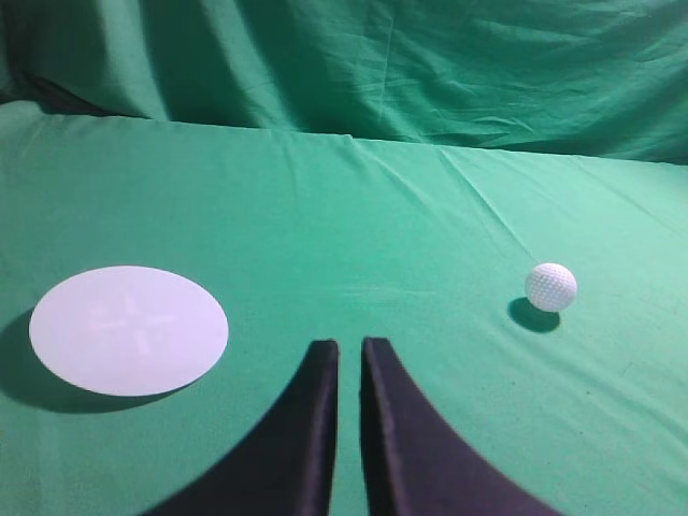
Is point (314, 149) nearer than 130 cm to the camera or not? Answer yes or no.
Yes
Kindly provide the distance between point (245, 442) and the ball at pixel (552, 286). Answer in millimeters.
Looks like 387 mm.
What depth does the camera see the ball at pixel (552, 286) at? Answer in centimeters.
Looks like 42.0 cm.
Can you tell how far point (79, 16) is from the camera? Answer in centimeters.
Approximately 59.6 cm.
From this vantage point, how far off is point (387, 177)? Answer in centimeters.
62.8 cm from the camera.
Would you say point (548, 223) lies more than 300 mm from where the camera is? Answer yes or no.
Yes
